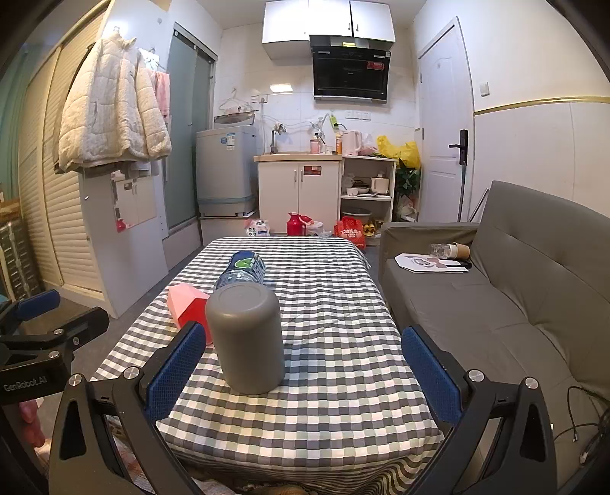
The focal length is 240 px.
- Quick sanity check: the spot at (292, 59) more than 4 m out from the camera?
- no
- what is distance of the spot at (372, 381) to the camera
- It's roughly 0.222 m from the lens.
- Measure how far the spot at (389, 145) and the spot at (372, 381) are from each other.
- About 2.245 m.
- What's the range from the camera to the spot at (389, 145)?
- It's 1.974 m away.
